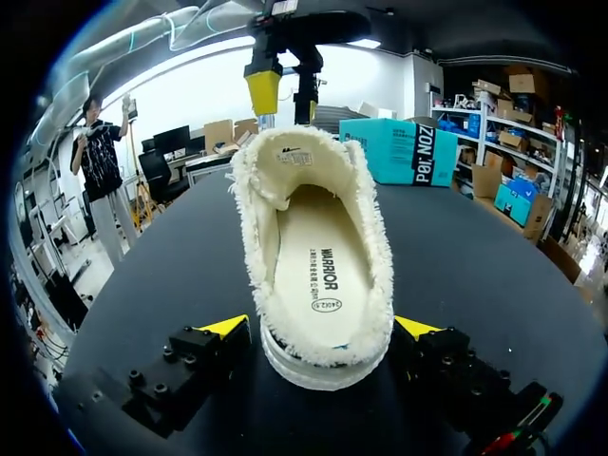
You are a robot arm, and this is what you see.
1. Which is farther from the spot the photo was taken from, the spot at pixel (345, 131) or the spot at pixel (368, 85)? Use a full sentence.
Measured from the camera, the farther of the spot at pixel (345, 131) and the spot at pixel (368, 85) is the spot at pixel (368, 85).
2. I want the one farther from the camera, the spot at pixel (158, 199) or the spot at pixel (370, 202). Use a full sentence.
Of the spot at pixel (158, 199) and the spot at pixel (370, 202), the more distant from the viewpoint is the spot at pixel (158, 199).
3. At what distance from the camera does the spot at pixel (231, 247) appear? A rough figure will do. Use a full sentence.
The spot at pixel (231, 247) sits 21 cm from the camera.
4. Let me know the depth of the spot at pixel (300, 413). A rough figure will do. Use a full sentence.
The distance between the lens and the spot at pixel (300, 413) is 8 cm.
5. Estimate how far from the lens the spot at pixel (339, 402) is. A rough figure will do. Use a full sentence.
The spot at pixel (339, 402) lies at roughly 8 cm from the camera.
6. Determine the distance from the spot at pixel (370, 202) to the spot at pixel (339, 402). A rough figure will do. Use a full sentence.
The direct distance between the spot at pixel (370, 202) and the spot at pixel (339, 402) works out to 12 cm.
